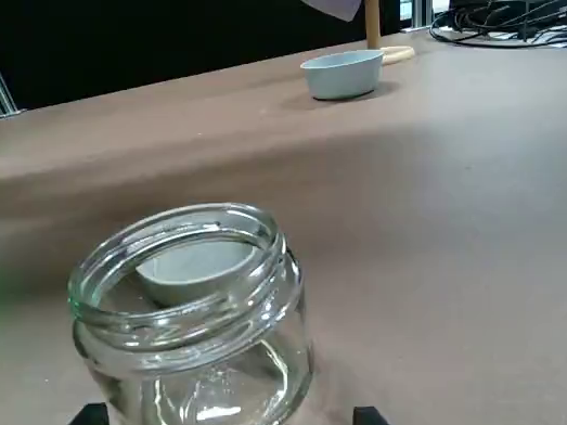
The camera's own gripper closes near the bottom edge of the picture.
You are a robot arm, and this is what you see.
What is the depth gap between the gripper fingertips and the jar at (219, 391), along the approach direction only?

8mm

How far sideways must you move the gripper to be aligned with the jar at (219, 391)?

Left by 7mm

